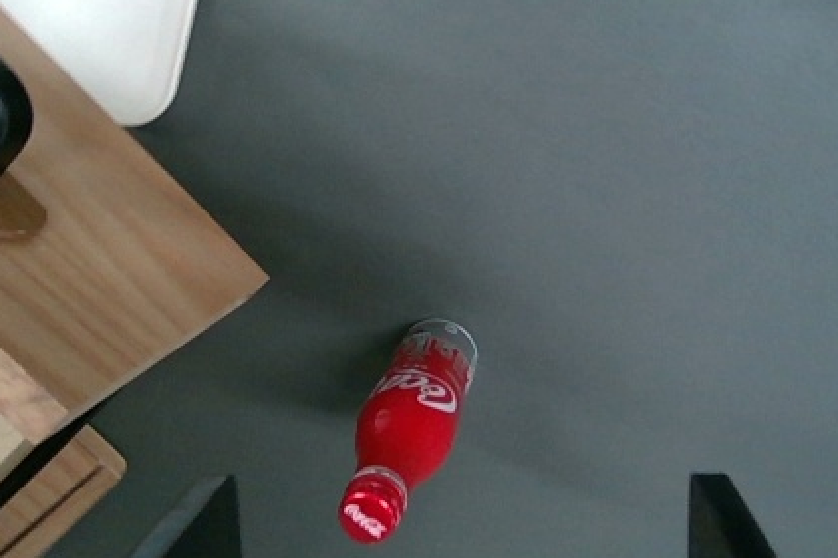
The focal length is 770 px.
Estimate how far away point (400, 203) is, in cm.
50.3
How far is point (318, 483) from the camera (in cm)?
55.5
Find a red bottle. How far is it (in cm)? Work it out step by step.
Pixel: (406, 431)
Edges: (361, 409), (448, 453)
Span in pixels = √((448 - 361)² + (453 - 409)²) = 97 px
Physical span ≈ 5.2 cm
Distance = focal length × physical span / span in pixels = 770 × 5.2 / 97 = 41.3 cm
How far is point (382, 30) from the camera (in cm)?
47.8
